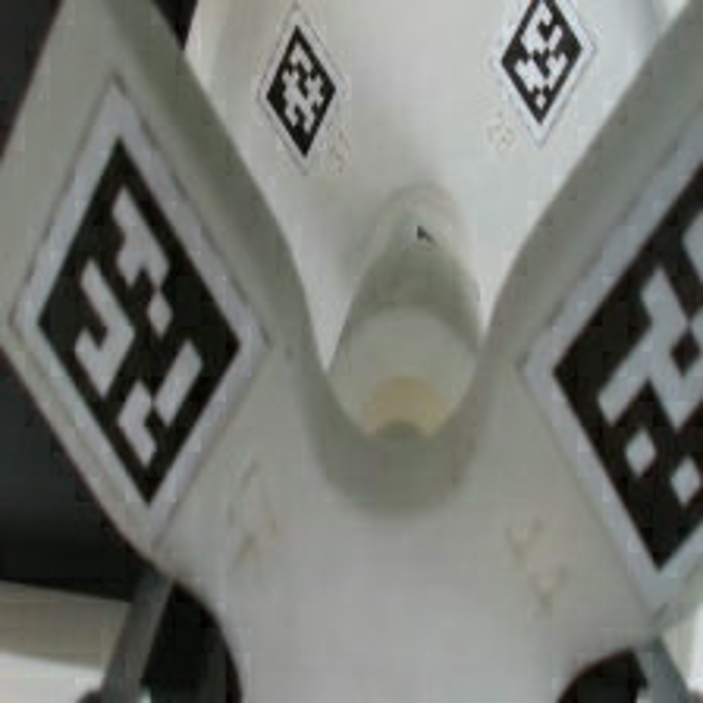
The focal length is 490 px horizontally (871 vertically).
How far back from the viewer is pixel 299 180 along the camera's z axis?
20.0 cm

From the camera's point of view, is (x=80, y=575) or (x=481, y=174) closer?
(x=481, y=174)

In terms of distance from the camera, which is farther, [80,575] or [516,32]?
[80,575]

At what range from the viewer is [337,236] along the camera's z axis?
7.96 inches

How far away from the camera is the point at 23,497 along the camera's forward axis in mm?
253

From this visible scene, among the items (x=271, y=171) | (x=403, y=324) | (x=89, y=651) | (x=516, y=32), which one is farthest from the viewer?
(x=89, y=651)

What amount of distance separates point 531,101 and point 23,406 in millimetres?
244

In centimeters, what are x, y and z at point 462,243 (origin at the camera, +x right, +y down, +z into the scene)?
(3.9, -2.1, 18.0)

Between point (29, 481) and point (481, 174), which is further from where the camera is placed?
point (29, 481)

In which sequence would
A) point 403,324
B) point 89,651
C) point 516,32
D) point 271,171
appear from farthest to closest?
1. point 89,651
2. point 271,171
3. point 516,32
4. point 403,324

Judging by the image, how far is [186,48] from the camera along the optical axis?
7.35 inches

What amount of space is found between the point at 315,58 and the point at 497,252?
0.083m

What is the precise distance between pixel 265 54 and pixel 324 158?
0.032m

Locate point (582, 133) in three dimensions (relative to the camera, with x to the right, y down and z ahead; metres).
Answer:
(0.083, -0.044, 0.183)

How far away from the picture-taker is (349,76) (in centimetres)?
19.1

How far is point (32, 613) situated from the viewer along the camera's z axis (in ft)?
0.813

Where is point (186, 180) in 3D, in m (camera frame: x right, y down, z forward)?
(-0.019, -0.011, 0.056)

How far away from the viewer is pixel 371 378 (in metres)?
0.103

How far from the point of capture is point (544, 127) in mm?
184

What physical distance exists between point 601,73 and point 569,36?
0.014m

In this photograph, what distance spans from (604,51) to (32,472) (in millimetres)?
277

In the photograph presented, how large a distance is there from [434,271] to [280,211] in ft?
0.316

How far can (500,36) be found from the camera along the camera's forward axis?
18.1cm
